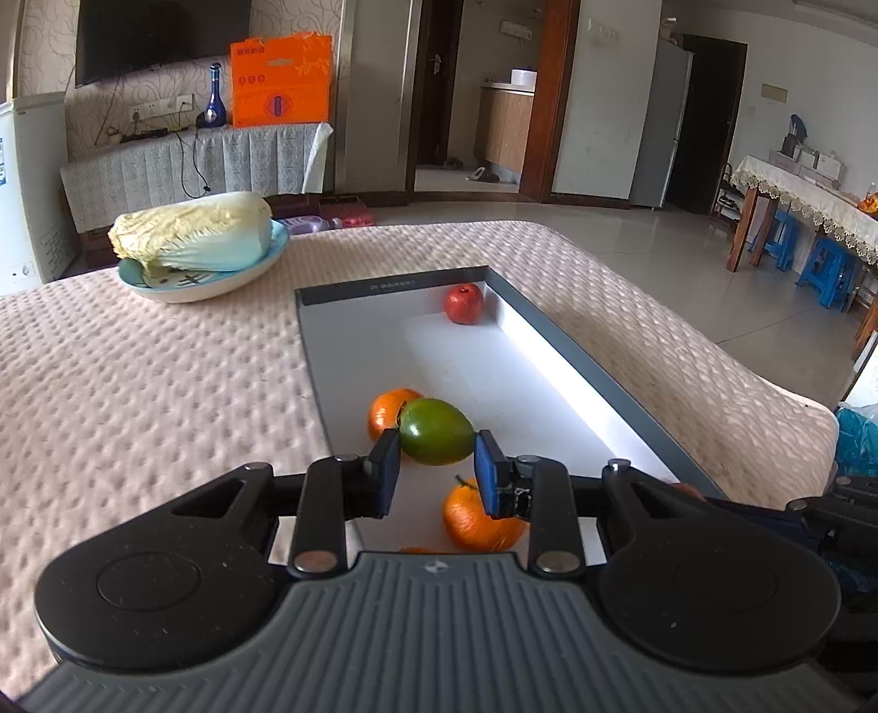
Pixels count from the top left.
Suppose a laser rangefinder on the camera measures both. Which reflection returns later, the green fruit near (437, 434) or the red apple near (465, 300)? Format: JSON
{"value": "the red apple"}
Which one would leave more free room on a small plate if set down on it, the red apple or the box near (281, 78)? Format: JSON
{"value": "the red apple"}
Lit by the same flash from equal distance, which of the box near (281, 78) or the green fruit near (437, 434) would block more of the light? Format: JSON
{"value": "the box"}
